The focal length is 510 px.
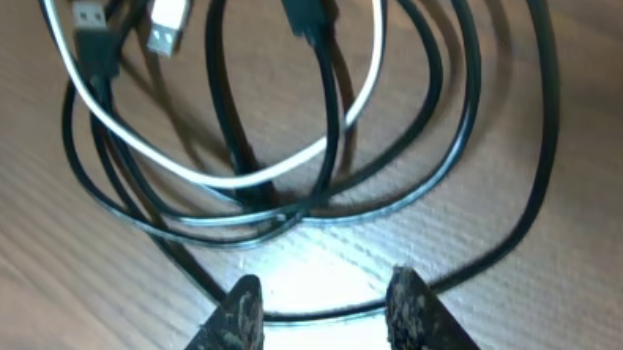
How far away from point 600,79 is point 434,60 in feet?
0.17

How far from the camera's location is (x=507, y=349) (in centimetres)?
17.6

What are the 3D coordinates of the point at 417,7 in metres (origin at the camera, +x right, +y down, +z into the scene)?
(0.038, -0.061, 0.180)

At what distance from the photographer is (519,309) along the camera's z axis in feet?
0.57

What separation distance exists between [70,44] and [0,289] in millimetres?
132

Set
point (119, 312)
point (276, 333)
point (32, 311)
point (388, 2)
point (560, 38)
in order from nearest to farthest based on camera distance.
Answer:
point (560, 38) < point (388, 2) < point (276, 333) < point (119, 312) < point (32, 311)

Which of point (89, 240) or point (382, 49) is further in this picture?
point (89, 240)

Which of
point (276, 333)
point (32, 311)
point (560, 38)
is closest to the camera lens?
point (560, 38)

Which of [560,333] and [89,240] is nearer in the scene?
[560,333]

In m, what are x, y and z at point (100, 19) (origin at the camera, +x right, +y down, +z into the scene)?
(-0.095, -0.070, 0.228)

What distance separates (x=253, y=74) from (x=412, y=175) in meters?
0.08

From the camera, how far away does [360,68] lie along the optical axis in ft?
0.62

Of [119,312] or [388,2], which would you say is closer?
[388,2]

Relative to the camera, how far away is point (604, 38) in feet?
0.52

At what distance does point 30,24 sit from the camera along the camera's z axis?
0.25 meters

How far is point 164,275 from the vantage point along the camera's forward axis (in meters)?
0.23

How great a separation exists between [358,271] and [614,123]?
101mm

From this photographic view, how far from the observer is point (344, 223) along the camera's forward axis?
0.20m

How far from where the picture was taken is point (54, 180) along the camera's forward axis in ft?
0.82

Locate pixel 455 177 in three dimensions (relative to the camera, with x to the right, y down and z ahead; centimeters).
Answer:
(5.0, 0.1, 17.9)

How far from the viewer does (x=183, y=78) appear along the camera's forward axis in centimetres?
21.9

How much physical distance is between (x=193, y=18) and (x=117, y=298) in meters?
0.13

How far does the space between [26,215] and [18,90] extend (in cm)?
6.3
